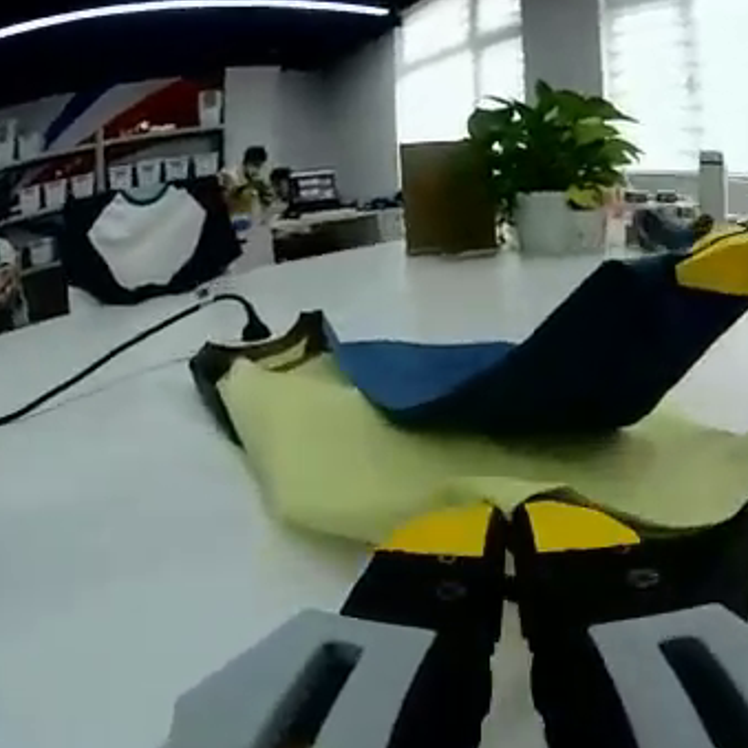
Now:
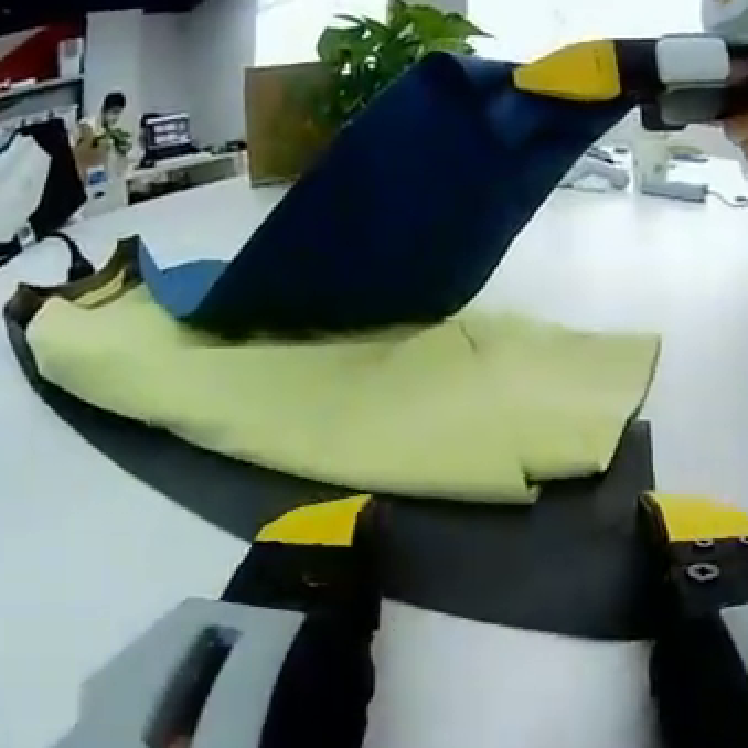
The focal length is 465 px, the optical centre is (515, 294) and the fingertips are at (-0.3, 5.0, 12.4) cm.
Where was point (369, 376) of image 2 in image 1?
[548, 466]
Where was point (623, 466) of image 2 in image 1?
[735, 544]
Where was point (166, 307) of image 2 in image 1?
[357, 385]
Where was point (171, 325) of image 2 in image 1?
[364, 401]
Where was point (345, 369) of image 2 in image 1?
[530, 461]
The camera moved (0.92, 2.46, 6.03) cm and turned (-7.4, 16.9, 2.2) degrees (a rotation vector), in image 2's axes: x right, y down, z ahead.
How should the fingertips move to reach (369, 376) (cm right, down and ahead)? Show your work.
Same point in image 1: (548, 466)
Lens distortion: too large to triangulate
Depth by eye: about 19.2 cm
Right of the camera: about -6.3 cm
Down from the camera: about 3.5 cm
From the fingertips = (right, down, depth) - fingertips = (-6.3, 3.5, 19.2) - (-0.3, 5.0, 12.4) = (-6.0, -1.5, 6.8) cm
Would the fingertips close on that exact spot? no
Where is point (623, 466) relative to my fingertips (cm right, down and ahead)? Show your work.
Same point in image 1: (735, 544)
Lens distortion: too large to triangulate
Depth by eye: about 14.9 cm
Right of the camera: about 3.7 cm
Down from the camera: about 5.9 cm
From the fingertips = (right, down, depth) - fingertips = (3.7, 5.9, 14.9) - (-0.3, 5.0, 12.4) = (4.0, 0.9, 2.5) cm
Would the fingertips close on that exact spot? no
